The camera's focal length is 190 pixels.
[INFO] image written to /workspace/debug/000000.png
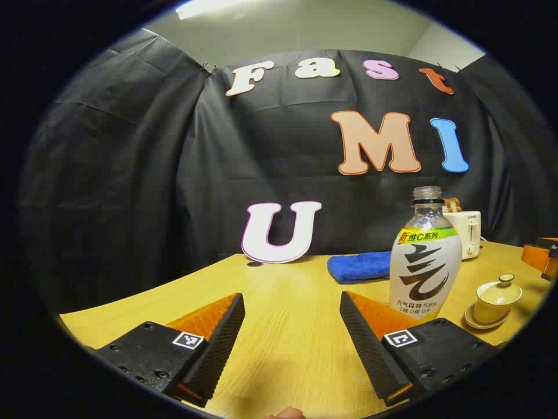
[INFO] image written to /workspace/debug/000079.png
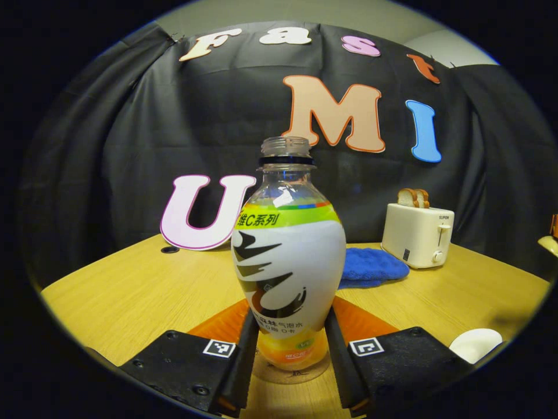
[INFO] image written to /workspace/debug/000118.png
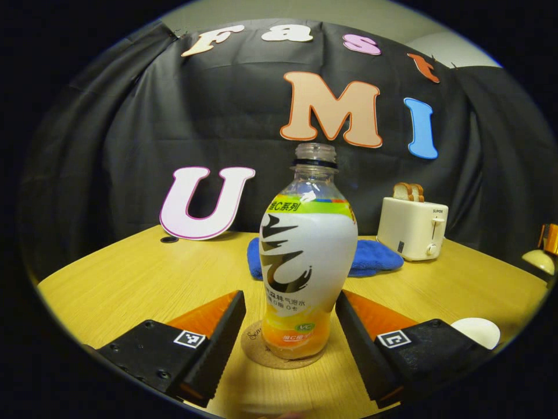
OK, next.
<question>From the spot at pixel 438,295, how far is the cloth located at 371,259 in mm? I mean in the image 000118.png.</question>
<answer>167</answer>
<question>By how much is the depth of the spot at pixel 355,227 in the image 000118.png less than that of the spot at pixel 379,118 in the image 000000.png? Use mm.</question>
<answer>538</answer>
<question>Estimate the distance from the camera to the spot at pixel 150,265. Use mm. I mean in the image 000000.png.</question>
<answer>591</answer>
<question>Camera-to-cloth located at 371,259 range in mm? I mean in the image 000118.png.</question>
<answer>323</answer>
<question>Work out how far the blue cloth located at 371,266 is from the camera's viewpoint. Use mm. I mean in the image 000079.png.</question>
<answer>311</answer>
